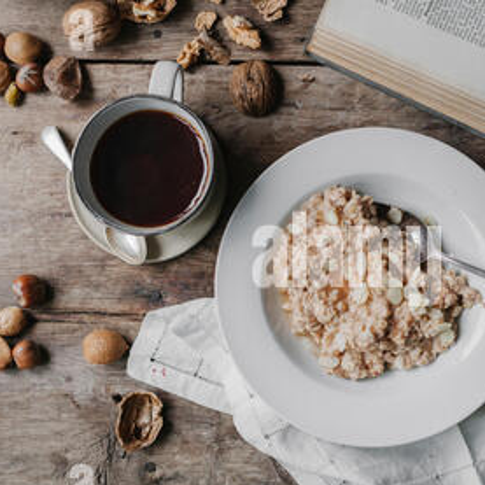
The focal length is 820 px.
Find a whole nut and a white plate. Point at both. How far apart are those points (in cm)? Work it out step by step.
Whole nut: at (254, 88), depth ~ 60.5 cm
White plate: at (464, 237), depth ~ 59.0 cm
Difference across the image ~ 18.9 cm
Depth difference = 60.5 - 59.0 = 1.5 cm
Distance = sqrt(difference across the image**2 + depth difference**2) = sqrt(18.9**2 + 1.5**2) = 19.0 cm
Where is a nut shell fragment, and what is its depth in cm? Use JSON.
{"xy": [139, 421], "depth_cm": 62.4}
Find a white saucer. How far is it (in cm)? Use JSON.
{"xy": [161, 240], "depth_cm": 60.5}
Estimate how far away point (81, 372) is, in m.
0.63
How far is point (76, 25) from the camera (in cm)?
61.2
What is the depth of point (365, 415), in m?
0.58
